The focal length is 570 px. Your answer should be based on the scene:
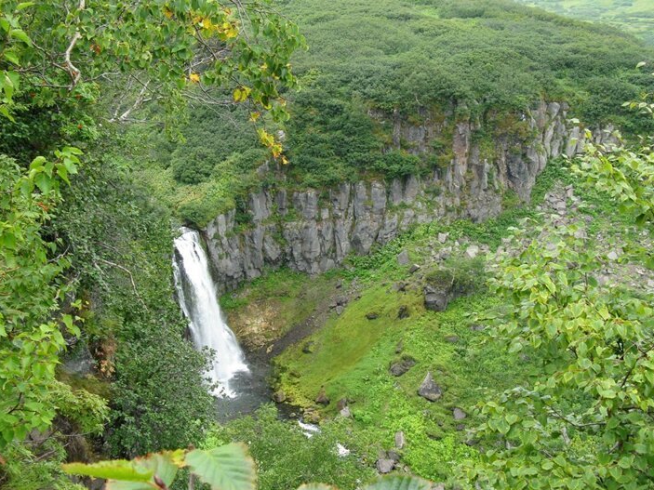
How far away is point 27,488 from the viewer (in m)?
6.52

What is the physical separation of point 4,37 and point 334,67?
38.3 metres

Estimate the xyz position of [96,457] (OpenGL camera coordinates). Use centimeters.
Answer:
(-434, -400, -1062)

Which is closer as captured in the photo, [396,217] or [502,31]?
[396,217]

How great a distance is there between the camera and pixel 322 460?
1403 cm

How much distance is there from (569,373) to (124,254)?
29.7ft

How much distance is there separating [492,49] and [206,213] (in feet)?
89.9

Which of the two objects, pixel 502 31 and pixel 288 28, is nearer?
pixel 288 28

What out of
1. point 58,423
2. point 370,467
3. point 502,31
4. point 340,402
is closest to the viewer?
point 58,423

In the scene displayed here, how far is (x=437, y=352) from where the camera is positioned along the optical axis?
86.9ft

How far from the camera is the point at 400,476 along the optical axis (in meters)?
1.62

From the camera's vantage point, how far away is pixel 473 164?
124 ft

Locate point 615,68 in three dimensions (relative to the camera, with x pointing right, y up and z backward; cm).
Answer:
(2243, 1376, -4516)

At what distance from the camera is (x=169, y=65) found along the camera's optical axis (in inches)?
222

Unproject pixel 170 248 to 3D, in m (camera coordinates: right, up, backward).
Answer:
(-4.03, -0.10, -14.64)

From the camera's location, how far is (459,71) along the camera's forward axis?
40250 mm

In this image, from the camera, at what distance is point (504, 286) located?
6.41m

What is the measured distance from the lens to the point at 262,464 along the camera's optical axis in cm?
1407

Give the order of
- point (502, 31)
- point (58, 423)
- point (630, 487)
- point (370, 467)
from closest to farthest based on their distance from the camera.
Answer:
1. point (630, 487)
2. point (58, 423)
3. point (370, 467)
4. point (502, 31)

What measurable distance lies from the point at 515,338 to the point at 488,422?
0.96 m

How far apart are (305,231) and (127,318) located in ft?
77.9

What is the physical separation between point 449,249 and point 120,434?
85.3 ft

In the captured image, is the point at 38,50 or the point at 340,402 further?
the point at 340,402
